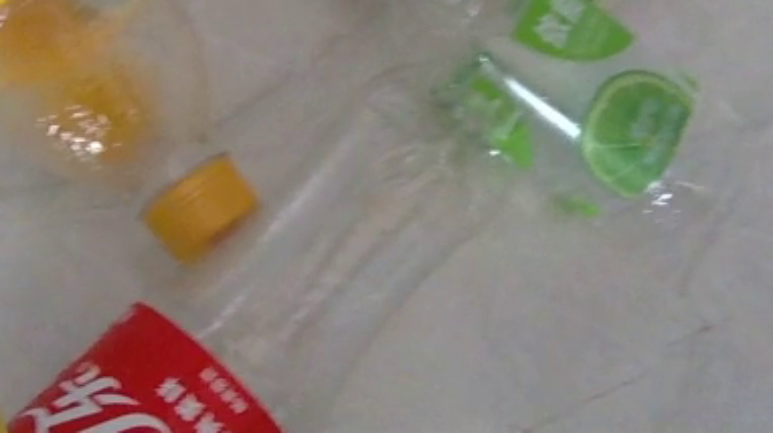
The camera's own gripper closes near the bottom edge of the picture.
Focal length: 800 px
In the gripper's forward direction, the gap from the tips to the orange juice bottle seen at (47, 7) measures 136 millimetres.
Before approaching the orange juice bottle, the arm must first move 93 millimetres left and 5 millimetres up.
